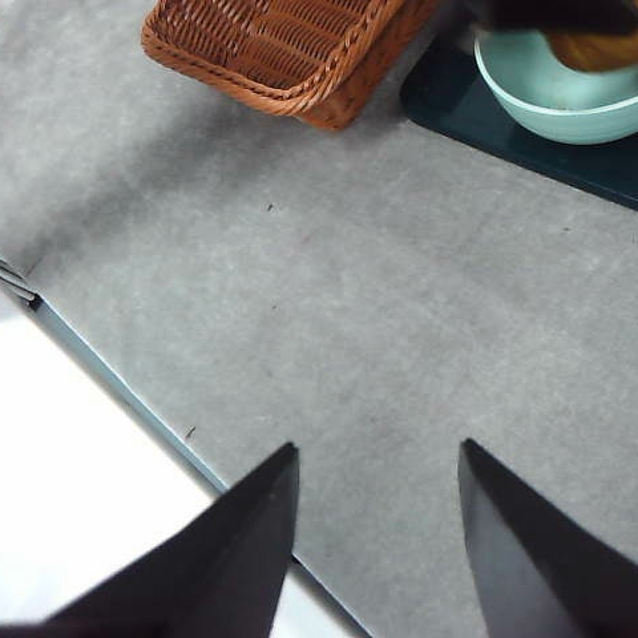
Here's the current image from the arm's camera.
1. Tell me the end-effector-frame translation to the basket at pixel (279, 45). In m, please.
left by 0.07m, then up by 0.10m, then forward by 0.39m
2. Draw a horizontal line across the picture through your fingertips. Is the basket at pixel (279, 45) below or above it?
above
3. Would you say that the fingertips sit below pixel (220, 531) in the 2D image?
no
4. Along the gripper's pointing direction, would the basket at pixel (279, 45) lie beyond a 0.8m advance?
no
